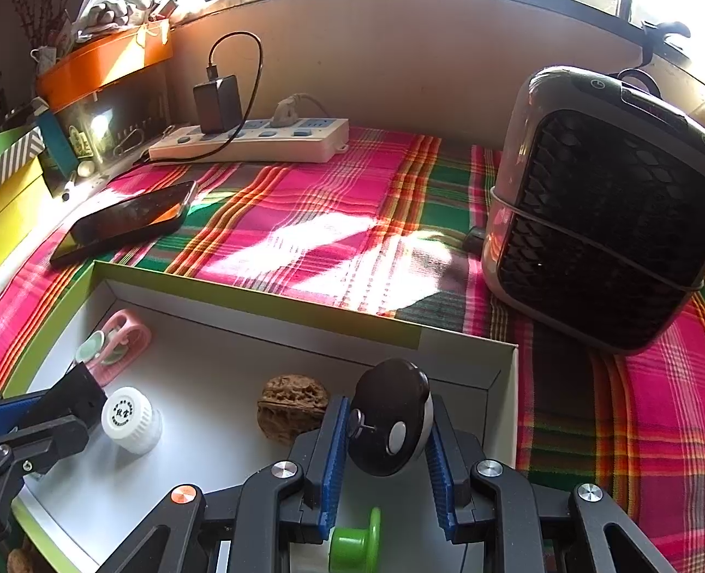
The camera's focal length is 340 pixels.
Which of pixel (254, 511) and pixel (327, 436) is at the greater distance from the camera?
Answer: Pixel (327, 436) is further away.
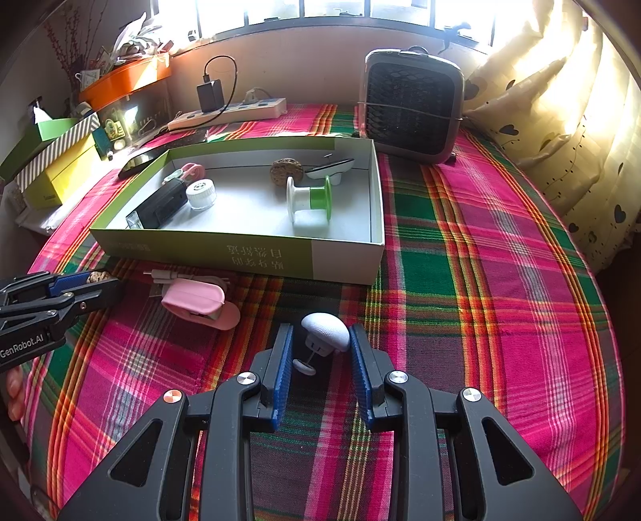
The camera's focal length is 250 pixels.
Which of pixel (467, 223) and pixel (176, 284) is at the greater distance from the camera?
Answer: Pixel (467, 223) is further away.
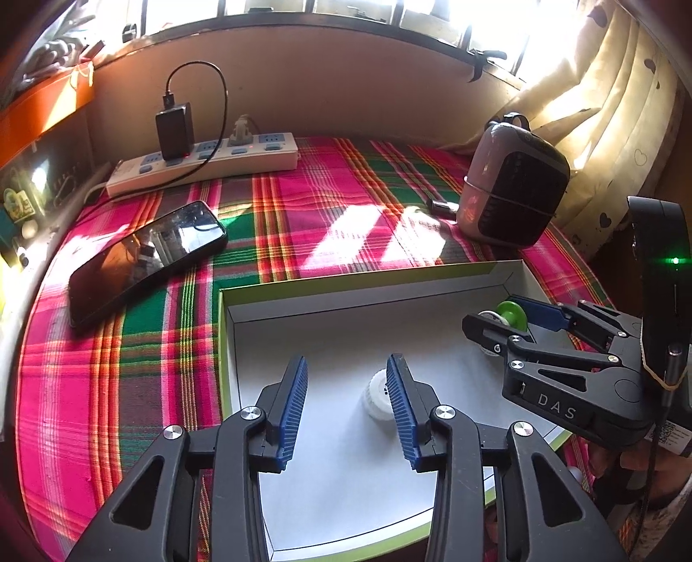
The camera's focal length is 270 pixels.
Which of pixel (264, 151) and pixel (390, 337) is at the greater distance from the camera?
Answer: Pixel (264, 151) is further away.
